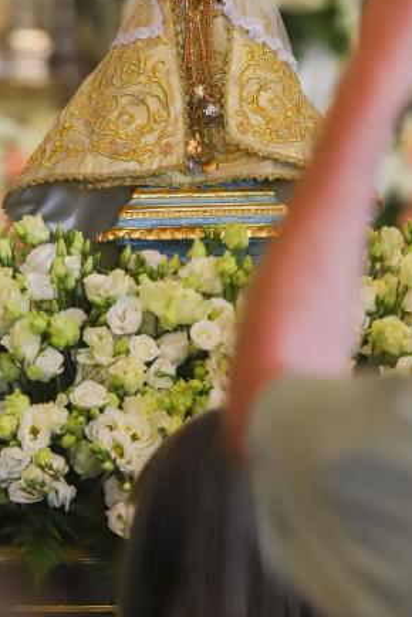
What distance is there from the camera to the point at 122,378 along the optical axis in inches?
208

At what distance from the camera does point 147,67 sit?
7.12m

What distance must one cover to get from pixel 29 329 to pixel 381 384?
9.29ft

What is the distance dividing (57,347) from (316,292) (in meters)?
2.81

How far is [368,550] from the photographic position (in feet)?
8.20

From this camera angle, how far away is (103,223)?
23.1ft

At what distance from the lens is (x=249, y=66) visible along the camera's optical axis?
23.5ft

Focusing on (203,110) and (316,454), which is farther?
(203,110)

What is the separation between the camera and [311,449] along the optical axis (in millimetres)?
2497

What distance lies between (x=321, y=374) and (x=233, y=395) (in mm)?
90

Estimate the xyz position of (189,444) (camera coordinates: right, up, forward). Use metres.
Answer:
(-0.01, -0.12, 3.86)

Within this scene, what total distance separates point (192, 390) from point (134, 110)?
66.3 inches

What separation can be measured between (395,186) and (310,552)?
9.65 meters

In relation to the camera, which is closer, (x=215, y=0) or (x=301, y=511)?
(x=301, y=511)

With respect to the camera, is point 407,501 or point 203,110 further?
point 203,110

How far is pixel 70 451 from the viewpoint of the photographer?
530 centimetres

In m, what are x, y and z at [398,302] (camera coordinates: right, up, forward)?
(0.24, 0.01, 5.58)

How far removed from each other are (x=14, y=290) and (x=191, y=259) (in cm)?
32

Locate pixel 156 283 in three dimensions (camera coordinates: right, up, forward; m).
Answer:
(-0.06, 0.03, 5.46)

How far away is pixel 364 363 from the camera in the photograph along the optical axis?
5558 mm

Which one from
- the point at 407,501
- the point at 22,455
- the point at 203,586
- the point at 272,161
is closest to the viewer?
the point at 407,501

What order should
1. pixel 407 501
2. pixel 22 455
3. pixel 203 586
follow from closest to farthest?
1. pixel 407 501
2. pixel 203 586
3. pixel 22 455

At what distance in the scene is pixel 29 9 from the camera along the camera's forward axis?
12.7 meters
